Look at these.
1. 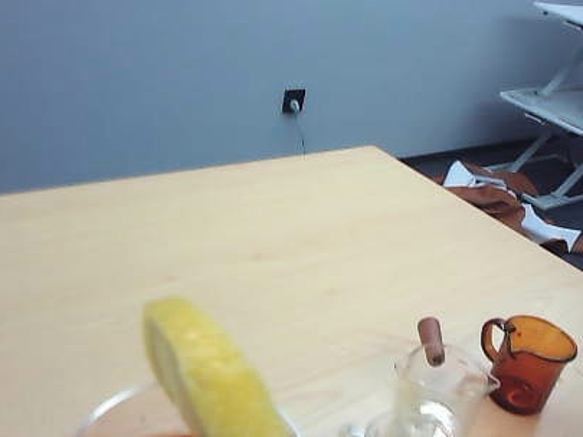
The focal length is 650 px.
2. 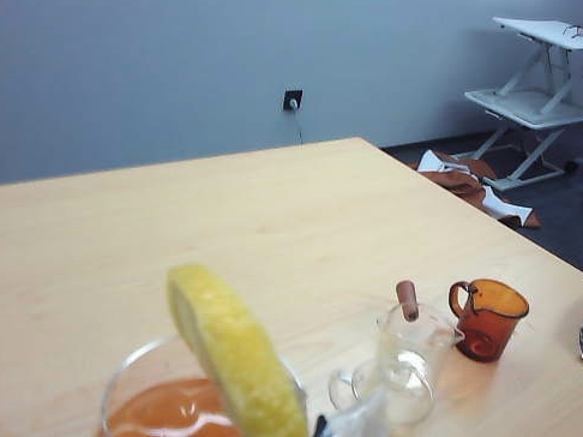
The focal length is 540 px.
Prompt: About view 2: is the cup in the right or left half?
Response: right

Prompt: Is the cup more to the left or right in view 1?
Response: right

